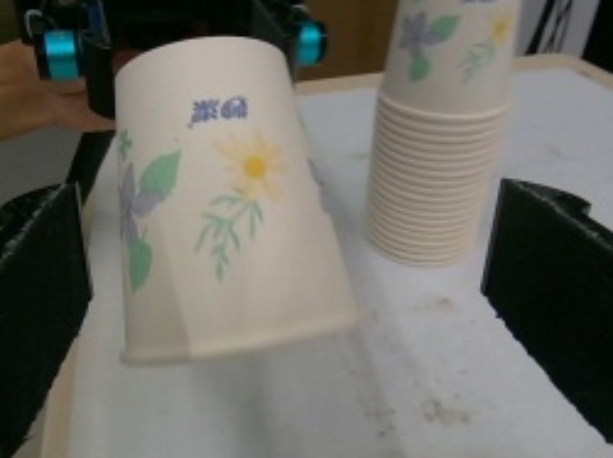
Prompt: If the arm slides the top cup at pixel x=452, y=40 to the right in the image, does that move it away from or toward the white paper cup at pixel x=236, y=285?
1) away from 2) toward
Response: 1

Prompt: After turning the printed photo 180 degrees, which side of the top cup at pixel x=452, y=40 is the white paper cup at pixel x=236, y=285 on, right or left?
1) left 2) right
Response: 2

Prompt: Using a camera frame where z increases straight out from the lens, is the z value of the white paper cup at pixel x=236, y=285 larger than that of the top cup at pixel x=452, y=40?
1) yes 2) no
Response: 2

Prompt: Which wording, farther from or closer to, turns 'the top cup at pixel x=452, y=40 is ___ the lens than the white paper cup at pixel x=236, y=285' into an incorrect statement?
1) closer to 2) farther from
Response: 1

